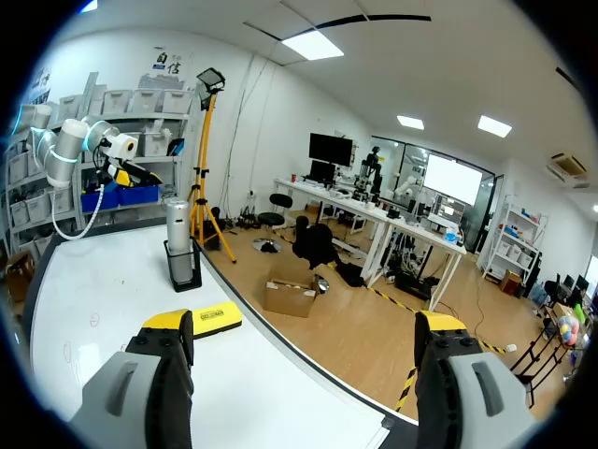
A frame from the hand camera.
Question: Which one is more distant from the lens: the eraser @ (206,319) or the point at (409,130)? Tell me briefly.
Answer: That would be the point at (409,130).

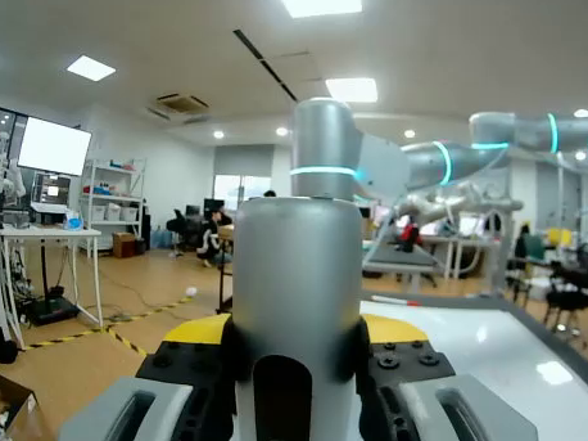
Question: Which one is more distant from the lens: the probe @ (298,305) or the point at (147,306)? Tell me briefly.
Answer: That would be the point at (147,306).

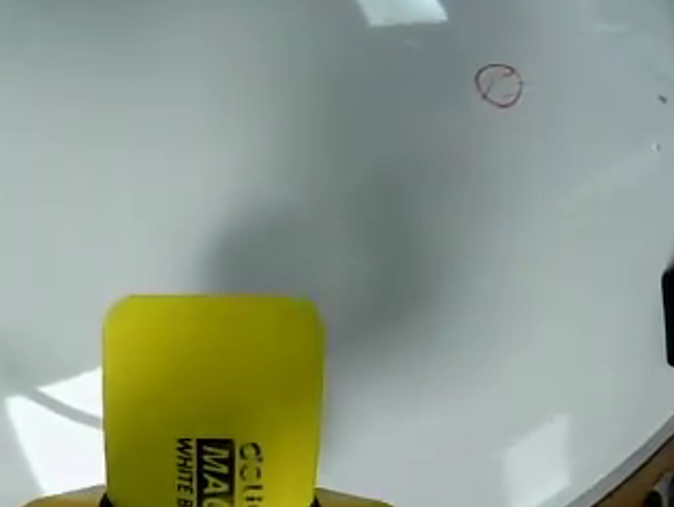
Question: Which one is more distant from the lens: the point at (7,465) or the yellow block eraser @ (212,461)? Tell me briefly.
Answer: That would be the point at (7,465).

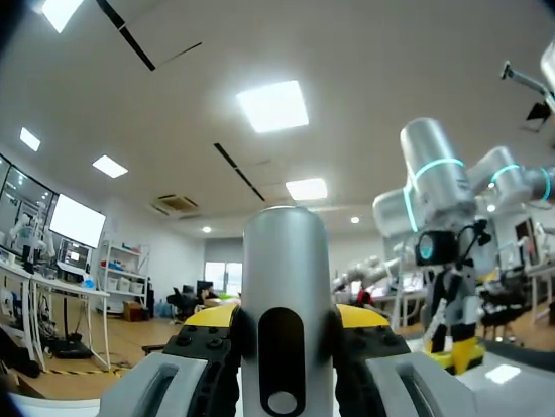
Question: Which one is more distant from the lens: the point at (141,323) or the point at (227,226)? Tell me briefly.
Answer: That would be the point at (227,226).

